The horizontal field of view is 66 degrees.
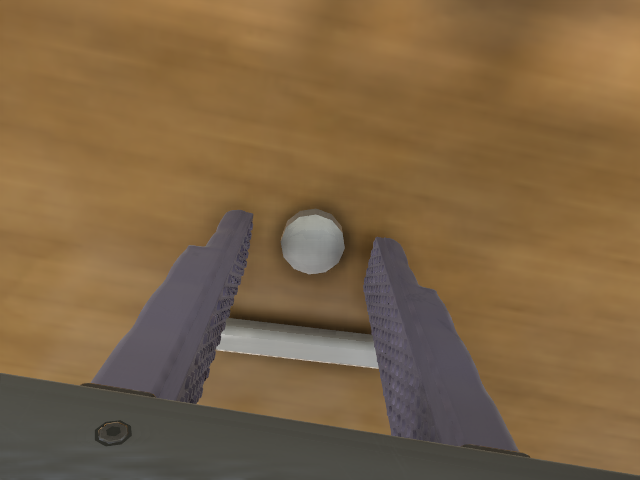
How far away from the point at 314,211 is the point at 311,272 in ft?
0.09

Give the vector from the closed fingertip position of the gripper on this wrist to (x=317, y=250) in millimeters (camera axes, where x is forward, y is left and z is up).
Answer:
(3, -3, 0)

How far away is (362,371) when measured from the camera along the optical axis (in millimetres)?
250

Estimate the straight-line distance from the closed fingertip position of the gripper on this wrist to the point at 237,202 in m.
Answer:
0.04

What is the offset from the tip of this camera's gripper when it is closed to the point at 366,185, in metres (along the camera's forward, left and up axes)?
(0.008, -0.024, 0.028)

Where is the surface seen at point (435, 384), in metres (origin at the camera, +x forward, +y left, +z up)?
(0.113, -0.026, -0.033)

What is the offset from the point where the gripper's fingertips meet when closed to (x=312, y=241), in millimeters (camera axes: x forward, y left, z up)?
(2, -1, 4)

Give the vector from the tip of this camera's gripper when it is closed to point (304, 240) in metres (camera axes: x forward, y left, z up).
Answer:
(0.002, 0.002, 0.004)

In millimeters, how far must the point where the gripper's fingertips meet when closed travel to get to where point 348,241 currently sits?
24

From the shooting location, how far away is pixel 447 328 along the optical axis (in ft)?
0.46

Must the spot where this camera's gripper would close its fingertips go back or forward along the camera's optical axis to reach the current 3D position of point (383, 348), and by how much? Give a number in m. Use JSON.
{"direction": "back", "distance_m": 0.055}

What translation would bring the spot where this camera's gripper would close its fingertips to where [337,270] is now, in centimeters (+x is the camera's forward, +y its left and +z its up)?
(2.2, -1.2, -1.0)

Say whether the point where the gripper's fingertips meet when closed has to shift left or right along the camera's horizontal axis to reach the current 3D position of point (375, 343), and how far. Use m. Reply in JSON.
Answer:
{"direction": "right", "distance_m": 0.023}

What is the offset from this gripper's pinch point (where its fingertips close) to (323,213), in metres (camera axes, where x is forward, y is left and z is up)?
(0.008, -0.006, 0.016)

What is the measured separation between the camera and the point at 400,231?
0.22 meters

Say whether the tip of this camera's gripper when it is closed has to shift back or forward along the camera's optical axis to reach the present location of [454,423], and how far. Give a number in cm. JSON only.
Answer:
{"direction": "back", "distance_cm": 10.8}

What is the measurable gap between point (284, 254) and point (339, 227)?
0.03m

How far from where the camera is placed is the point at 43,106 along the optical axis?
0.20 m

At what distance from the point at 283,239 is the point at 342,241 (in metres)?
0.03

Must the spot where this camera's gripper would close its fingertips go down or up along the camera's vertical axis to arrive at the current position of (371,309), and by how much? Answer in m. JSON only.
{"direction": "down", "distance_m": 0.021}
